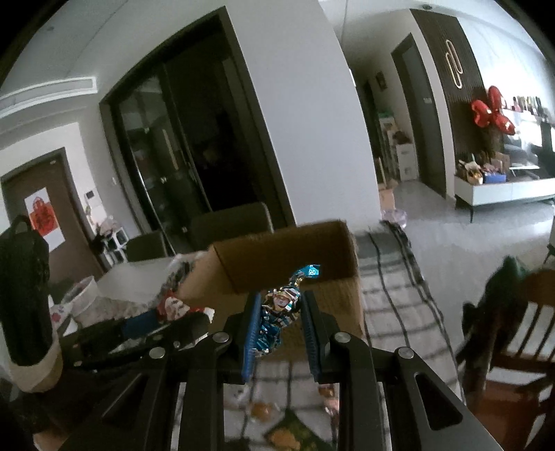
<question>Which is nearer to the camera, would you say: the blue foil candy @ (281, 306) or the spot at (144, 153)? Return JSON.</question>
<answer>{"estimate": "blue foil candy @ (281, 306)"}</answer>
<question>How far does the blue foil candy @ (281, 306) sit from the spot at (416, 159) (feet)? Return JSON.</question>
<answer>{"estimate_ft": 12}</answer>
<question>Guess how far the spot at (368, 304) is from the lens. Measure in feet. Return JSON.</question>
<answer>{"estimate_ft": 1}</answer>
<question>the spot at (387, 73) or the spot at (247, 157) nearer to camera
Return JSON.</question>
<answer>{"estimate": "spot at (247, 157)"}</answer>
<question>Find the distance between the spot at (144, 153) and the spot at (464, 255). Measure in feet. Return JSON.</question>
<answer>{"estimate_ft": 10}</answer>
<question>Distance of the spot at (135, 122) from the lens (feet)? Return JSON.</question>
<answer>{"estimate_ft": 5}</answer>
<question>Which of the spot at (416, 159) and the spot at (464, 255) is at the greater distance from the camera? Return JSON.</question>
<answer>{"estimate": "spot at (416, 159)"}</answer>
